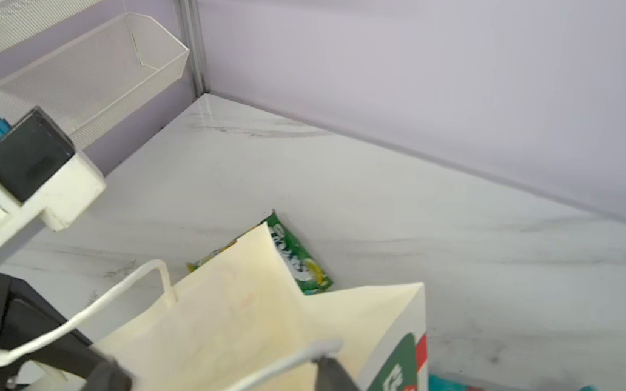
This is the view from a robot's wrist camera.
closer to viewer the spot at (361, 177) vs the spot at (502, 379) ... the spot at (502, 379)
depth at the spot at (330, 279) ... 54.1 centimetres
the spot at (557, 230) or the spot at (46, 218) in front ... the spot at (46, 218)
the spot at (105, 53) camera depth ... 60.6 centimetres
